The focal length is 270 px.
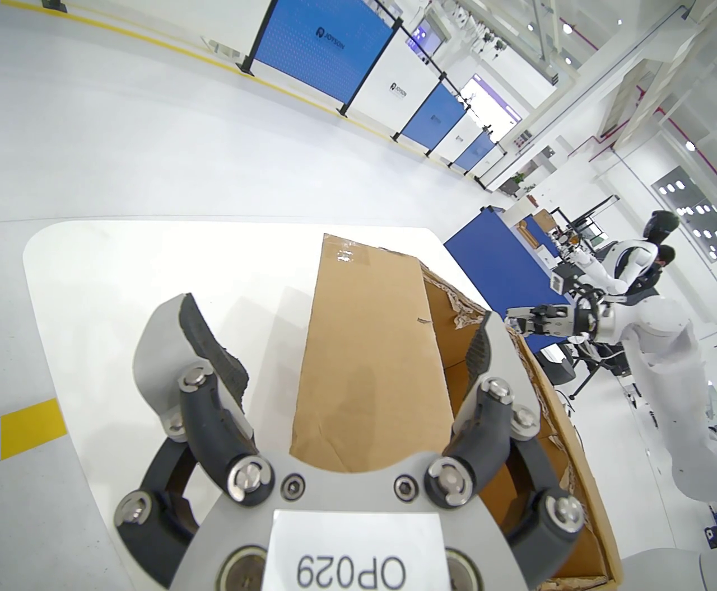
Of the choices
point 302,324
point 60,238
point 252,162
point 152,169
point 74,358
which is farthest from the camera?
point 252,162

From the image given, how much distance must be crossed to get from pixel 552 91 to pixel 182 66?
6.792 m

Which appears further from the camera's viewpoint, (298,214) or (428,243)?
(298,214)

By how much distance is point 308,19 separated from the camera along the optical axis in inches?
87.50

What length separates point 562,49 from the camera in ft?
14.925

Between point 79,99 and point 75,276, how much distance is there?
5.218 ft

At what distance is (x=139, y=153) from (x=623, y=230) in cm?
777.3

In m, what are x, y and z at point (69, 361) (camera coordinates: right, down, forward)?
(-0.225, 0.050, 0.203)

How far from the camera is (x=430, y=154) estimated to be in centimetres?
501.9

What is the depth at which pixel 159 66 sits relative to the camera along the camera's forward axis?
160.6cm

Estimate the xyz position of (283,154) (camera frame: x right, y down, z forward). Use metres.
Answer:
(-0.468, -1.073, 1.949)

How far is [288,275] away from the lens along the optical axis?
1.337 feet

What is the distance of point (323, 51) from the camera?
2.542 m

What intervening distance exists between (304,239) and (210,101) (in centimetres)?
196.4

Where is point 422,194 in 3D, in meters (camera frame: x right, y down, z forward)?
(0.981, -1.391, 3.497)

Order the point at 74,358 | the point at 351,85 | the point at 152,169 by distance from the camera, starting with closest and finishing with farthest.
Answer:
the point at 74,358 → the point at 152,169 → the point at 351,85

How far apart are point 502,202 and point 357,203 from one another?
5567 millimetres

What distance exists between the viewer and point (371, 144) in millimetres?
3406

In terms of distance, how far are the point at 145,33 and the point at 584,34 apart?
6.826 m

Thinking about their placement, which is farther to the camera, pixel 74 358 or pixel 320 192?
pixel 320 192

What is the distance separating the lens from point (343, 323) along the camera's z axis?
0.232 meters

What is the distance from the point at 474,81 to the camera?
210.92 inches

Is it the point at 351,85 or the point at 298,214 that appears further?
the point at 351,85
